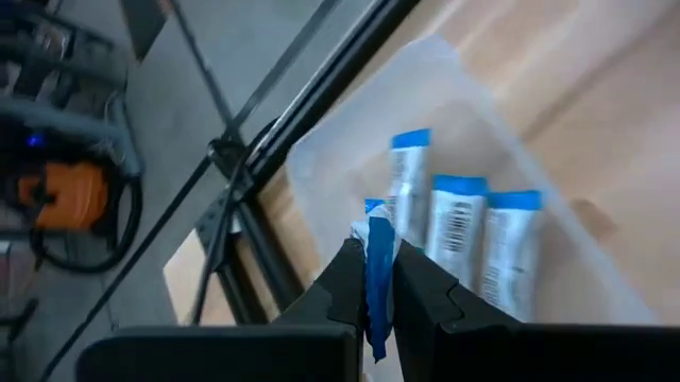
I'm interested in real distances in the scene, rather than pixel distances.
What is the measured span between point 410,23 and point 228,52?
1.87 meters

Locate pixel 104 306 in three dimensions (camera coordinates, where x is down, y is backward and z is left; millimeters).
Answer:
(802, -2436, 1704)

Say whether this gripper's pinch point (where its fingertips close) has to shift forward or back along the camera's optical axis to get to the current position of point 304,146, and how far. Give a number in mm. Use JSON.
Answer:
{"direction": "forward", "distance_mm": 127}

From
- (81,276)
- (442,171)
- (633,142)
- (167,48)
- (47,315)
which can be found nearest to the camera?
(633,142)

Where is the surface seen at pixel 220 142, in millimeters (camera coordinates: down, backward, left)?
(-53, -353, 126)

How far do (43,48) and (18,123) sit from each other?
0.66m

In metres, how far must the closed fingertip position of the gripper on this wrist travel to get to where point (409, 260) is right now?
0.02

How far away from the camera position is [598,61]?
0.645 feet

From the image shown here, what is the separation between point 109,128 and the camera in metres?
2.44

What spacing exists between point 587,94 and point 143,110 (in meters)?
2.76

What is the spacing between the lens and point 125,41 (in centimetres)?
270.8

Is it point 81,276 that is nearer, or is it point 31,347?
point 81,276

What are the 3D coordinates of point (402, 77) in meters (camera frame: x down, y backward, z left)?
(-0.092, -0.271, -0.047)

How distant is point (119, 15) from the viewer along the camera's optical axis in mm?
2826

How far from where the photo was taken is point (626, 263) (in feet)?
0.59

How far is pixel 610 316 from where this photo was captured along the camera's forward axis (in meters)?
0.18

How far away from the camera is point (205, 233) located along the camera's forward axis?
0.36m

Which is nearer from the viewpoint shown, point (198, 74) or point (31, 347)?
point (198, 74)

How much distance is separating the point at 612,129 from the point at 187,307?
427 mm

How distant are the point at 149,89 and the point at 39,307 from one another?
243.4cm

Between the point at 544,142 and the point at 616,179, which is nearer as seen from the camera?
the point at 616,179

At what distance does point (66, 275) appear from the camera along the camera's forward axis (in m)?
2.88

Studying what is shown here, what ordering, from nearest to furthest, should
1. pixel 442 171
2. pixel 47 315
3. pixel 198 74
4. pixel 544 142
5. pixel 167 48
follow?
pixel 544 142 → pixel 442 171 → pixel 198 74 → pixel 167 48 → pixel 47 315

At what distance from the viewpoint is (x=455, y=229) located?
20.0cm

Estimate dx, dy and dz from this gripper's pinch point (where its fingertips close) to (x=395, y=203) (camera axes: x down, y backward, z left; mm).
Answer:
(-13, -123, -26)

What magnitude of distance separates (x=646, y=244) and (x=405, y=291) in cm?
17.0

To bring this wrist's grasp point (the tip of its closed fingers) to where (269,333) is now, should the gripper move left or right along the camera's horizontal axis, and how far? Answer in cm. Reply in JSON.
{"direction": "left", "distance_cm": 1.8}
